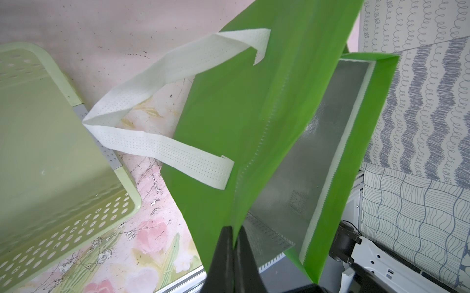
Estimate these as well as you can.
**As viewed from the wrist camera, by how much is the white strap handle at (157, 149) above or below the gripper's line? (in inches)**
0.8 up

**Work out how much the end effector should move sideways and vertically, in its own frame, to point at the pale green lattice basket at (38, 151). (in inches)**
10.9 left, 1.1 down

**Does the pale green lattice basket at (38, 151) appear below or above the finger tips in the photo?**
above

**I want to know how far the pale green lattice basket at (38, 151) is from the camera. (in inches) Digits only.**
9.2

